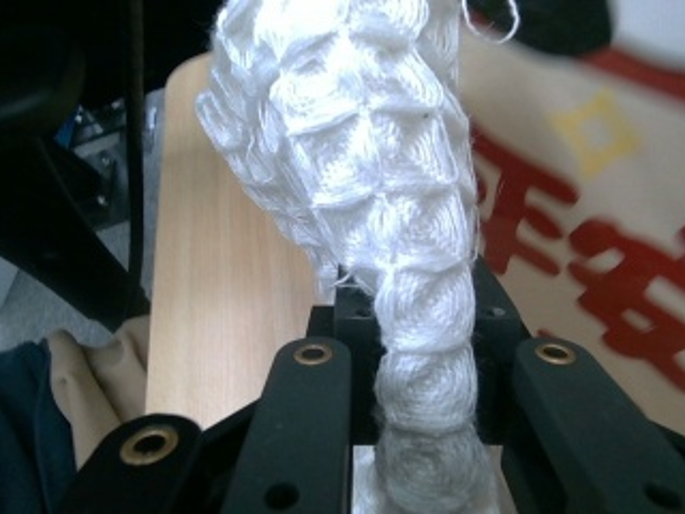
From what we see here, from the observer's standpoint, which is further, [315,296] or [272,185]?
[315,296]

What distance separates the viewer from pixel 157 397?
265mm

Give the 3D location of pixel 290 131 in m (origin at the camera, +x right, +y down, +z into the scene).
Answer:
(-0.008, -0.021, 0.077)

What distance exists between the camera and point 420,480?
0.07 meters

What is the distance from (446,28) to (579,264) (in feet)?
0.25

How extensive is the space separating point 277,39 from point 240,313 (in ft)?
0.69

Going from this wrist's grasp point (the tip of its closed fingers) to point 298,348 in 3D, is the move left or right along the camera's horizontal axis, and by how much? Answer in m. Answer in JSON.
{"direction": "left", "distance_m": 0.022}

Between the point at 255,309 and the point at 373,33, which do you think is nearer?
the point at 373,33

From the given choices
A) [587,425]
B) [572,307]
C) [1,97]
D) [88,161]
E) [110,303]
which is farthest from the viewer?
[88,161]

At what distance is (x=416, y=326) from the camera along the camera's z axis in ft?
0.24

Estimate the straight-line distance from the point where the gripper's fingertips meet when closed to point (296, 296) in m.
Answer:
0.16

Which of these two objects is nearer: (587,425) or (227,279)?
(587,425)

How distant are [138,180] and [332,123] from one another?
31.7 cm

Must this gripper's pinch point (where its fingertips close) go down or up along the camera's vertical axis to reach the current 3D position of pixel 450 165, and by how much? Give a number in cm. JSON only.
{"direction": "up", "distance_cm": 2.1}

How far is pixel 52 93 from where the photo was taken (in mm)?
247

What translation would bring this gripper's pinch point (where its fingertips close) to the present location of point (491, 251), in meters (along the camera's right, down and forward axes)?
(0.032, -0.008, 0.032)

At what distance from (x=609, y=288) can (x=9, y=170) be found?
0.35m

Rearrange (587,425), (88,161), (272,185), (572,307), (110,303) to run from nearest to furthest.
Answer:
(587,425)
(272,185)
(572,307)
(110,303)
(88,161)

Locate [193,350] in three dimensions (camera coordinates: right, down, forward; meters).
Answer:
(-0.084, 0.053, 0.271)

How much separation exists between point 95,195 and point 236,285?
1254mm

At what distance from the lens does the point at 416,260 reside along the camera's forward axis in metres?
0.07

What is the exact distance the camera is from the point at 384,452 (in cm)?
7.8

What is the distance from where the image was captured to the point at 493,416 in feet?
0.26

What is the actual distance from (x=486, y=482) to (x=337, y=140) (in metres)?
0.06

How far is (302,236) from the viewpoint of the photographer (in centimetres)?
10.1

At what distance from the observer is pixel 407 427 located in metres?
0.07

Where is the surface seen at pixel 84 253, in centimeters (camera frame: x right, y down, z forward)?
(-21.1, -0.3, 39.3)
